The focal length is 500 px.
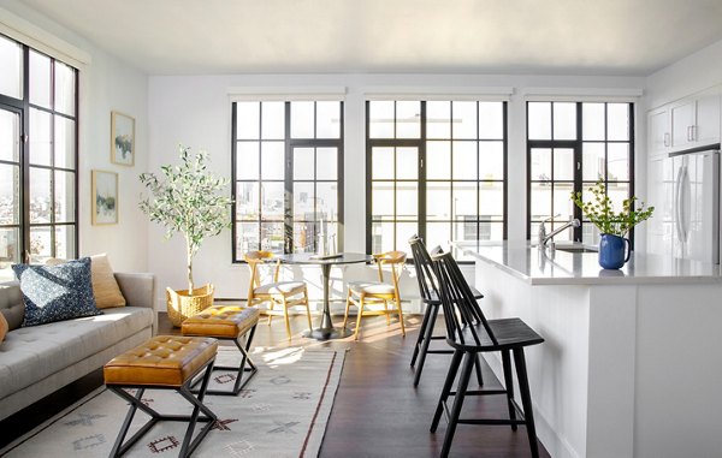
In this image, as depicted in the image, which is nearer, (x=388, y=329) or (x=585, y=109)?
(x=388, y=329)

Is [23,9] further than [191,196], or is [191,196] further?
[191,196]

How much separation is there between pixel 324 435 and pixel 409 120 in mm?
4407

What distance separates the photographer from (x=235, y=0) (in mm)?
4094

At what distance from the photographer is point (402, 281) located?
6109 millimetres

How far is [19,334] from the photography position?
124 inches

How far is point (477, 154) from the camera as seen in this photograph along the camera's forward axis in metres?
6.28

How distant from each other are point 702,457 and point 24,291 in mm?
4078

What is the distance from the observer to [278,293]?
470cm

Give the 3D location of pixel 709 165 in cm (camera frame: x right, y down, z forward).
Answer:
(340, -62, 484)

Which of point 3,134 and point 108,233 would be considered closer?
point 3,134

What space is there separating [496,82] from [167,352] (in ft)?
16.6

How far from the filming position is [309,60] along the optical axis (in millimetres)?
5629

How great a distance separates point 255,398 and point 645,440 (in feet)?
7.26

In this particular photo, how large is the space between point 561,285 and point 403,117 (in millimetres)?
4316

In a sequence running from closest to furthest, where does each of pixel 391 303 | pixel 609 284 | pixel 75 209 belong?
pixel 609 284
pixel 75 209
pixel 391 303

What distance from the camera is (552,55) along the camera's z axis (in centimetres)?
541

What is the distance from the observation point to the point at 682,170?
5.14 metres

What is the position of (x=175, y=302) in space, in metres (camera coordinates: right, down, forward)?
(-1.96, 0.78, 5.24)

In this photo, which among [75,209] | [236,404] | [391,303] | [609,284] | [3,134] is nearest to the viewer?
[609,284]

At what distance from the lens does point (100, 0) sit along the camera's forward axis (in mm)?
4102

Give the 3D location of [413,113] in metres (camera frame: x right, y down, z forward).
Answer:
(0.66, -1.45, 6.24)

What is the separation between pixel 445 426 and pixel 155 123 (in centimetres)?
518
